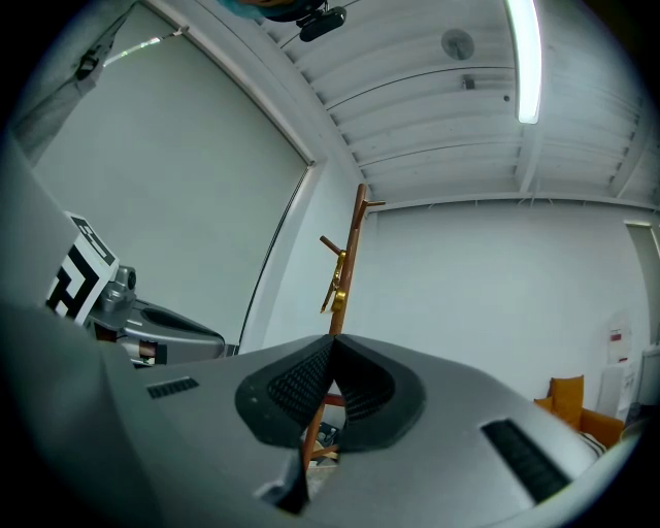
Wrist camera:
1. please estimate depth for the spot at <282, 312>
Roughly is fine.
Looks like 36 inches.
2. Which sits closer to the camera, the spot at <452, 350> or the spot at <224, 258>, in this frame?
Looks like the spot at <224, 258>.
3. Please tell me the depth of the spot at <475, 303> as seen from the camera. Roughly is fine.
About 43 inches.
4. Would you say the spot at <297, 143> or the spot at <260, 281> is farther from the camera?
I think the spot at <297, 143>.
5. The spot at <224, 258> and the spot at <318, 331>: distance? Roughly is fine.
I get 34 inches.
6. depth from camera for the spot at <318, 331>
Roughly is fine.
The depth is 47 inches.
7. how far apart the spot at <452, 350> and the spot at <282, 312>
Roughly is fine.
The distance is about 56 inches.
